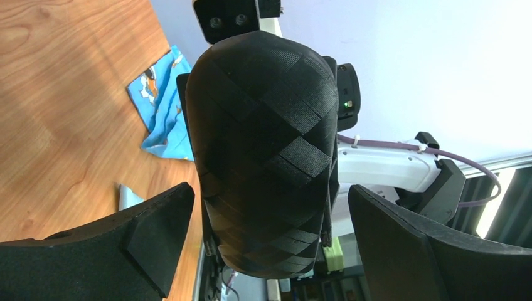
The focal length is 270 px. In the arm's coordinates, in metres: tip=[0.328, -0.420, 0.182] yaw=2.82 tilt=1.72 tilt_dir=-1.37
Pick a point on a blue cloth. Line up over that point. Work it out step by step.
Blue cloth: pixel (152, 89)
Where the gripper would land: (3, 253)
Offset right in the picture ~ -0.073 m (as if seen from straight overhead; perspective puts the point's pixel right of the landing spot)
Offset up in the picture ~ 0.270 m
Picture right, in the arm's axes = (cos(yaw), sin(yaw)) = (cos(2.82), sin(2.82)) = (-0.949, 0.316)
Picture up, in the arm's axes = (-sin(yaw), cos(yaw)) = (-0.316, -0.949)
Move = offset right * picture right + offset up * picture up = -0.073 * (-0.949, 0.316) + 0.270 * (-0.316, -0.949) = (-0.016, -0.279) m
Goal = tip + move = (0.328, -0.420) + (-0.016, -0.279) = (0.312, -0.699) m
Distance to move = sqrt((-0.016)**2 + (-0.279)**2) = 0.279 m
Lined up before the move (within 0.02 m)? 0.279 >= 0.02, so no
